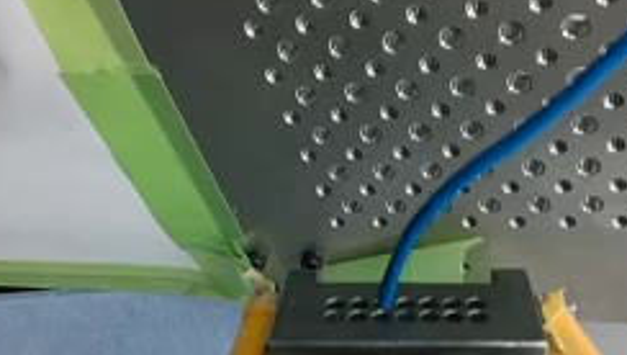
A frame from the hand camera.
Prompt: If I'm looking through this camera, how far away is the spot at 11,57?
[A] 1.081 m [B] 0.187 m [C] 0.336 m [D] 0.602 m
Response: [C] 0.336 m

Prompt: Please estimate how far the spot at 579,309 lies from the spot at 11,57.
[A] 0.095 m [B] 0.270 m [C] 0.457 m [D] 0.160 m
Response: [B] 0.270 m

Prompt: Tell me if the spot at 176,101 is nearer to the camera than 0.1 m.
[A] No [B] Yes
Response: [A] No

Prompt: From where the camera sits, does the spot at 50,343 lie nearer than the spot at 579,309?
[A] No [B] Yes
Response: [A] No

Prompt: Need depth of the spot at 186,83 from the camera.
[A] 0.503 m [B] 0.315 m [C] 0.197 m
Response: [B] 0.315 m

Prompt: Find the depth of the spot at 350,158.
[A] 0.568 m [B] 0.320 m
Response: [B] 0.320 m

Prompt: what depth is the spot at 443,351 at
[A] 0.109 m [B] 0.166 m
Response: [A] 0.109 m

